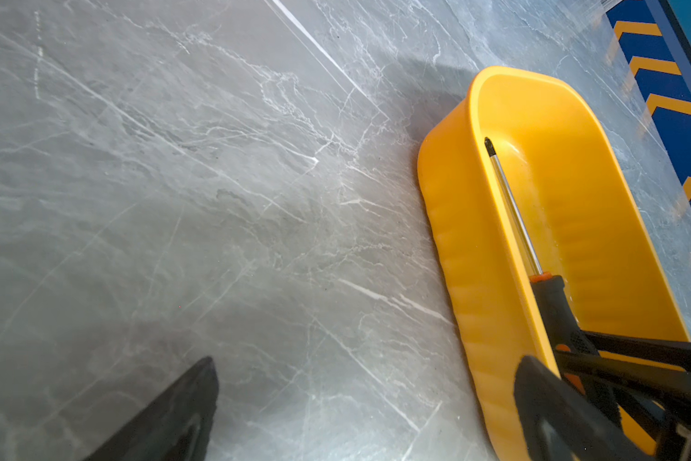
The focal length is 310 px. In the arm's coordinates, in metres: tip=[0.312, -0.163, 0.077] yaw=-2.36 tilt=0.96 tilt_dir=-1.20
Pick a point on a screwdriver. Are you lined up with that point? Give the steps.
Screwdriver: pixel (567, 337)
Spot straight below the gripper: (299, 363)
Error right in the image: about 0.163 m
Error up in the image: about 0.009 m
Image right, in the arm's axes = (cos(yaw), sin(yaw)) = (cos(-2.36), sin(-2.36)) = (-0.710, -0.704)
Image up, in the arm's axes = (-sin(yaw), cos(yaw)) = (0.704, -0.710)
Move = error right * image right + error up * image up = 0.163 * (-0.710, -0.704) + 0.009 * (0.704, -0.710) = (-0.109, -0.121) m
Target = tip + move = (0.312, -0.163) + (-0.109, -0.121) = (0.203, -0.284) m
Distance to move = sqrt((-0.109)^2 + (-0.121)^2) = 0.163 m
Lined up (within 0.02 m)? 0.163 >= 0.02, so no
